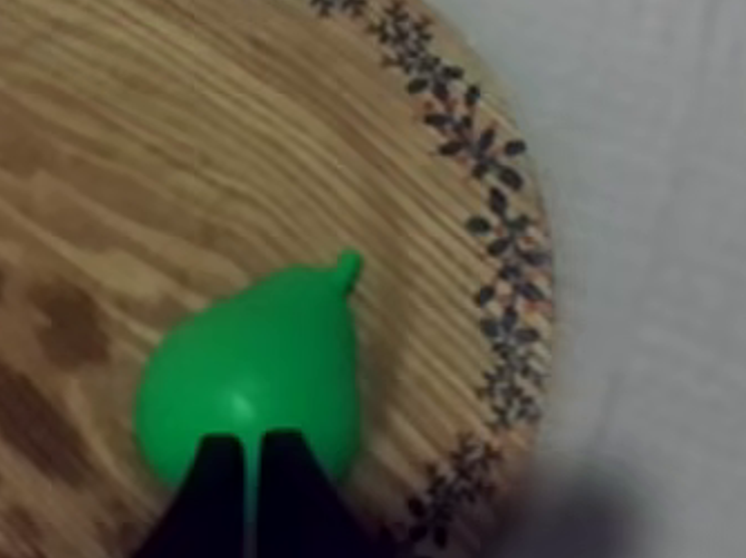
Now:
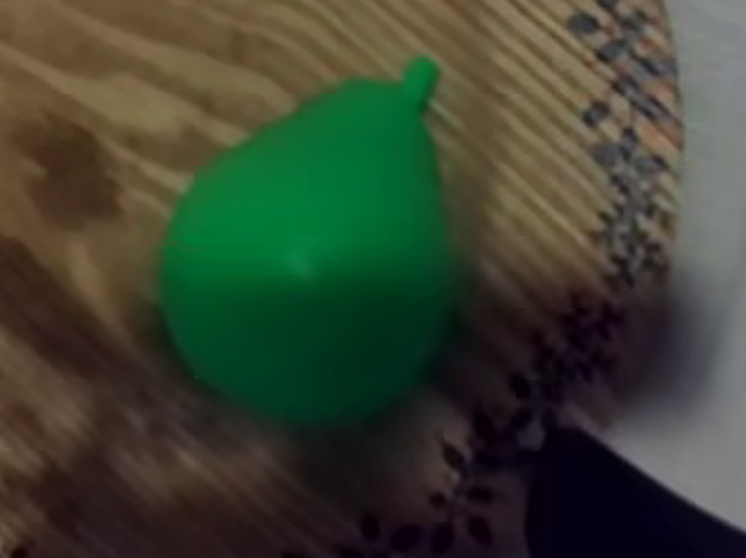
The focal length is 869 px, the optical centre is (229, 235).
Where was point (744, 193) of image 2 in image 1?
[608, 358]
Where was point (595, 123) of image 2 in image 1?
[483, 303]
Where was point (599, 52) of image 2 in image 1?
[490, 247]
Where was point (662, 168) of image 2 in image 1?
[535, 338]
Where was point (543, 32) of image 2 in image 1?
[446, 231]
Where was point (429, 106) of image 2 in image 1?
[355, 288]
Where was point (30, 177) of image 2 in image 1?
[38, 325]
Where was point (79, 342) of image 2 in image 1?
[69, 459]
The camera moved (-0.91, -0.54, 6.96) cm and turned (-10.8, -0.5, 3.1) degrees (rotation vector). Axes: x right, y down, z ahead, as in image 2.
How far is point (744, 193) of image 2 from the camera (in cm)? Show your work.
Same point in image 1: (608, 358)
Lens distortion: too large to triangulate
Depth by eye ≈ 21.2 cm
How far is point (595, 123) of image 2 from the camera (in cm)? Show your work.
Same point in image 1: (483, 303)
Lens distortion: too large to triangulate
Depth by eye ≈ 21.7 cm
